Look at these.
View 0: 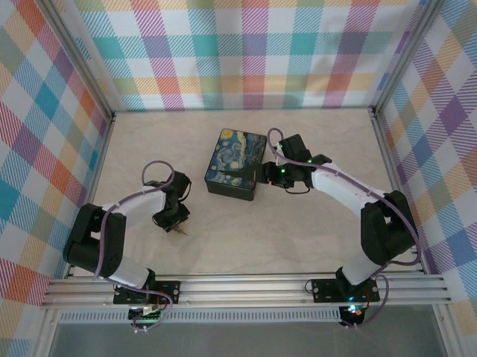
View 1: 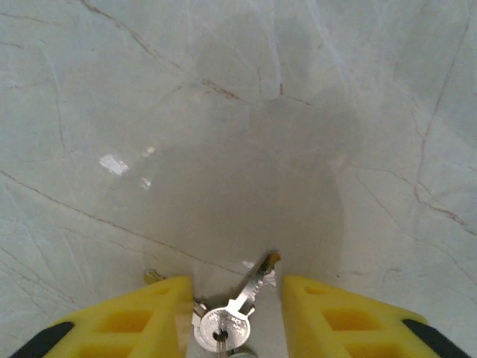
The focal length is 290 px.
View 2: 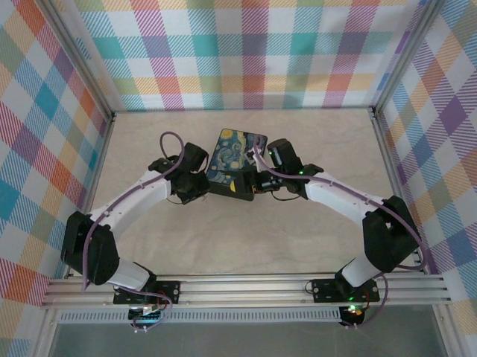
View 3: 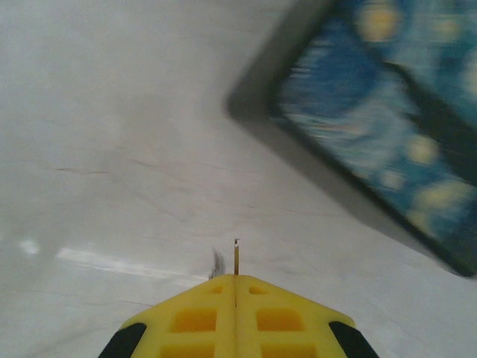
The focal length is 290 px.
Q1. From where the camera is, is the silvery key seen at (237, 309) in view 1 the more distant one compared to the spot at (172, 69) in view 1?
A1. yes

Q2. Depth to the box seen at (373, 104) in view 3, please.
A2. 12.8 cm

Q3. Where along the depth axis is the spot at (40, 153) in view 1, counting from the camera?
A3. 8.1 cm

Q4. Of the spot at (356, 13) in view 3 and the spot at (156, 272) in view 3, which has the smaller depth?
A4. the spot at (356, 13) in view 3

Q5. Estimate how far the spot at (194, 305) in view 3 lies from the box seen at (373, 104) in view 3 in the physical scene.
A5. 11.1 cm

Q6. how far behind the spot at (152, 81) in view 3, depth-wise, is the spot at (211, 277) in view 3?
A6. 4.0 cm

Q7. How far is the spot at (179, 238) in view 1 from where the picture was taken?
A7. 8.9 cm

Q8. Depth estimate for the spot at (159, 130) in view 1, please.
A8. 7.8 cm

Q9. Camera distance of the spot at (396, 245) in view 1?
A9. 8.7 cm

